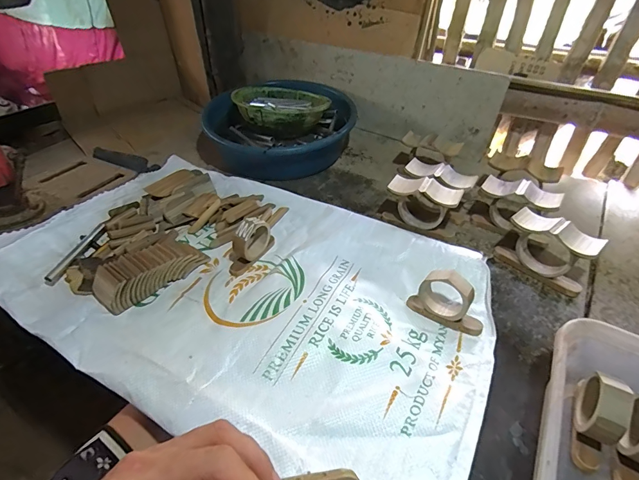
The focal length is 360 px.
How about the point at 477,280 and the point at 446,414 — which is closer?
the point at 446,414

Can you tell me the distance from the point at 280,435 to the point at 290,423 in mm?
16

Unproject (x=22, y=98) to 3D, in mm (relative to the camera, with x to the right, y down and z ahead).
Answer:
(-1116, -531, 1363)

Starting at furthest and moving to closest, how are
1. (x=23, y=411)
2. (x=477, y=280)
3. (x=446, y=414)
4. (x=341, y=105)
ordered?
(x=23, y=411) > (x=341, y=105) > (x=477, y=280) > (x=446, y=414)

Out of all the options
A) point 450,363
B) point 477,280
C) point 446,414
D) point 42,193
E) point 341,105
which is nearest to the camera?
point 446,414

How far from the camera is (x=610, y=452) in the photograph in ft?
1.221

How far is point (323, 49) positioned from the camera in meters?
0.878

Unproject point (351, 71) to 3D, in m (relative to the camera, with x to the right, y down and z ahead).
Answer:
(0.079, -0.408, 0.880)

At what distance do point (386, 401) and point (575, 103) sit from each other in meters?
0.675

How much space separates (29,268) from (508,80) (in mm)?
906

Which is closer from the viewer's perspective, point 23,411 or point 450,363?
point 450,363

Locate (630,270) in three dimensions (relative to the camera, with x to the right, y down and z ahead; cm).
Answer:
(49.9, 4.9, 58.2)

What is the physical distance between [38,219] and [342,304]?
21.07 inches

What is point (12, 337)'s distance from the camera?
3.630 feet

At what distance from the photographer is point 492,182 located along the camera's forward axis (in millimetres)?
633

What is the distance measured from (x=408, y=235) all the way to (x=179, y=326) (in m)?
0.384

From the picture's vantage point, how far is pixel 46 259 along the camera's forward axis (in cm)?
56.9

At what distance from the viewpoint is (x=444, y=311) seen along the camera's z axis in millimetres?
494

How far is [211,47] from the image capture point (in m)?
0.976

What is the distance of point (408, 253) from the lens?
591 mm

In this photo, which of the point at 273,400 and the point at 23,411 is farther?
the point at 23,411

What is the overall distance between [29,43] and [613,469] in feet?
6.872

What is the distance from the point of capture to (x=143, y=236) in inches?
24.61
